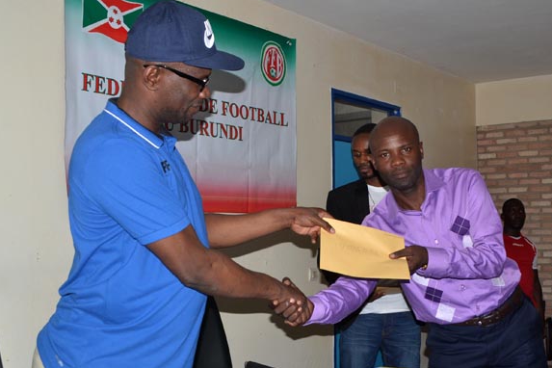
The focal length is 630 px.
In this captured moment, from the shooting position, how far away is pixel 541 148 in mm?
7590

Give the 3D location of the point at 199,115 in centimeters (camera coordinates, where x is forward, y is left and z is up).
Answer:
(418, 49, 45)

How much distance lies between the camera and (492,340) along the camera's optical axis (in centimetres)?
259

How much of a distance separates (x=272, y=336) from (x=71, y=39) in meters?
2.50

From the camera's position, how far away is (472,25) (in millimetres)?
5508

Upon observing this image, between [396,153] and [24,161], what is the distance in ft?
6.13

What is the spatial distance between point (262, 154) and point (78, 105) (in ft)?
5.02

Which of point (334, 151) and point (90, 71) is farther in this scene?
point (334, 151)

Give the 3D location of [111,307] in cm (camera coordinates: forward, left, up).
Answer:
(185, 47, -35)

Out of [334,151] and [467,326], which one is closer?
[467,326]

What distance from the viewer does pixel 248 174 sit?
14.9ft

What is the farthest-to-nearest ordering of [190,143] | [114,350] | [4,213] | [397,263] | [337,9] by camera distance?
[337,9] > [190,143] > [4,213] > [397,263] > [114,350]

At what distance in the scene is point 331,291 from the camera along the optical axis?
2.69 metres

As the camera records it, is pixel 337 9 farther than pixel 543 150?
No

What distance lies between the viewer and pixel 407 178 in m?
2.71

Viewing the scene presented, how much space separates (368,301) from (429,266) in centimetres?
156

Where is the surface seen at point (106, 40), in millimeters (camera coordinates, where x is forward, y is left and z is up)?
(3646, 952, 807)

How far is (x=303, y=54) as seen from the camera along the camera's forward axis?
5.17 m

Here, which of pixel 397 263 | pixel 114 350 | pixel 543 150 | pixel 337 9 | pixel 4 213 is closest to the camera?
pixel 114 350

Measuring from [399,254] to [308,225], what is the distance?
44cm

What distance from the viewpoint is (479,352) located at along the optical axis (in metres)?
2.59

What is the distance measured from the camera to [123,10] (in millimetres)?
3755

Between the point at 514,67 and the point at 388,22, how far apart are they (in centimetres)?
254
